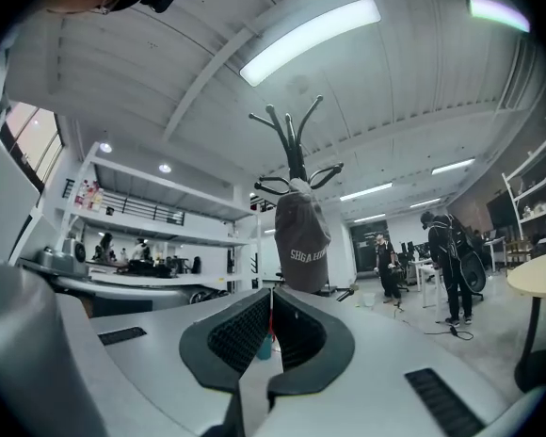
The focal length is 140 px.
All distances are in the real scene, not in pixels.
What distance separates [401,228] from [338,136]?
3887mm

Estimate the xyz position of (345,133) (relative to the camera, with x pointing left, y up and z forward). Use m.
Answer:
(-1.078, 1.260, 1.793)

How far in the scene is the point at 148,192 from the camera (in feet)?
3.837

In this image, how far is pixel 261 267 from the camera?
5.860 ft

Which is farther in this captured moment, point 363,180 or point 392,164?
point 363,180

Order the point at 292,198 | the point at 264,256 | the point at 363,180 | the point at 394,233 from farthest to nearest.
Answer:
1. the point at 264,256
2. the point at 394,233
3. the point at 363,180
4. the point at 292,198

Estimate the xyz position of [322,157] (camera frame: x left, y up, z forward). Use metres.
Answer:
(-0.801, 0.985, 2.141)

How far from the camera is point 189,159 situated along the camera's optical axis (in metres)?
1.858

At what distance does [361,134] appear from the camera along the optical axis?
1.771 metres

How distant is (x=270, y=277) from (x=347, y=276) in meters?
2.729

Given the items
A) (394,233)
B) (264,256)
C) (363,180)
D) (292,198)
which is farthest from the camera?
(264,256)

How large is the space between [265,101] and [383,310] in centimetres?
374.2

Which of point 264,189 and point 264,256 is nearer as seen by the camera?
point 264,189

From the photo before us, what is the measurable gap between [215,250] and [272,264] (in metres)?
2.148

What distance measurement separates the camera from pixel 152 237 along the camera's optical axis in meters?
1.252

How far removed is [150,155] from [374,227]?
19.539 feet

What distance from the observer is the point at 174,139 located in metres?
1.640

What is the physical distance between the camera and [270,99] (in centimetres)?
134.9

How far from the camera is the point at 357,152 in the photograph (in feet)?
6.914

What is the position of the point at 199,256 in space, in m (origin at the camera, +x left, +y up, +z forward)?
(2.716, -1.400, 4.750)

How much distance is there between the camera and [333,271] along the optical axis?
13.634 ft

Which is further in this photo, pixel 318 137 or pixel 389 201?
pixel 389 201

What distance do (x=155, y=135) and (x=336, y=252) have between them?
5004mm
